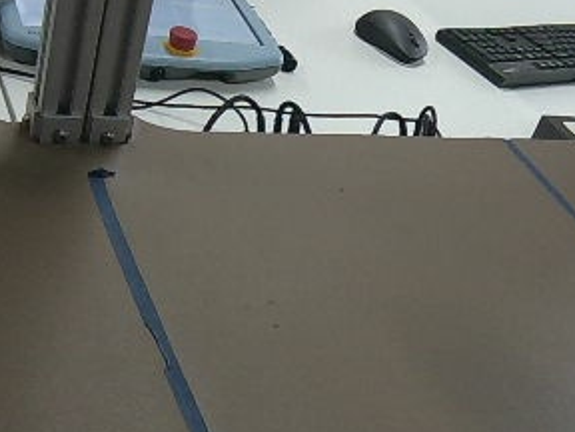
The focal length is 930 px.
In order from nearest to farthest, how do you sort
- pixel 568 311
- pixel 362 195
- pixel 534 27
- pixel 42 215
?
pixel 42 215, pixel 568 311, pixel 362 195, pixel 534 27

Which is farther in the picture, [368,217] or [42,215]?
[368,217]

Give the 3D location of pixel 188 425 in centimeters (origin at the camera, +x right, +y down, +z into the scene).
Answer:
(-5.1, 10.7, 48.1)

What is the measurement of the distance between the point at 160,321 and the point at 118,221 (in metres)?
0.092

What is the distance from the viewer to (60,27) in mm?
591

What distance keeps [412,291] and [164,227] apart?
0.170m

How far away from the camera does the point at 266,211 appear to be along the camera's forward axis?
655 millimetres

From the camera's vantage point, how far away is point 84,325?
0.518 metres

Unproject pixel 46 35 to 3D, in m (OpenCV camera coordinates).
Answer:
(-0.152, -0.114, 0.599)

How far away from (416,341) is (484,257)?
12.9 centimetres

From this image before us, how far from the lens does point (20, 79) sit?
2.973 feet

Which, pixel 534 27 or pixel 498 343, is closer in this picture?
pixel 498 343

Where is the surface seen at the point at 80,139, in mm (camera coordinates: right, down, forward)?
(-141, -53, 645)

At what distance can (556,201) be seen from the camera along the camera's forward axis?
2.576 feet

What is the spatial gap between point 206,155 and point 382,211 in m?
0.137

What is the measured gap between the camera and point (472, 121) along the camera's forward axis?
1.110 metres

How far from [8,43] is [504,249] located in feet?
1.719

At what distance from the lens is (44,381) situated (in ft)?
1.574

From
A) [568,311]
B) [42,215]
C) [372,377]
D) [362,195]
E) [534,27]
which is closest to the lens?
[372,377]

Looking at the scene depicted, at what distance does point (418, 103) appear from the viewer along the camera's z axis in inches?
43.74

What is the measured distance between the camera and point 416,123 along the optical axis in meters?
0.907

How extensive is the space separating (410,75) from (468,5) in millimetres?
350

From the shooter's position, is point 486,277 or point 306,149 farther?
point 306,149
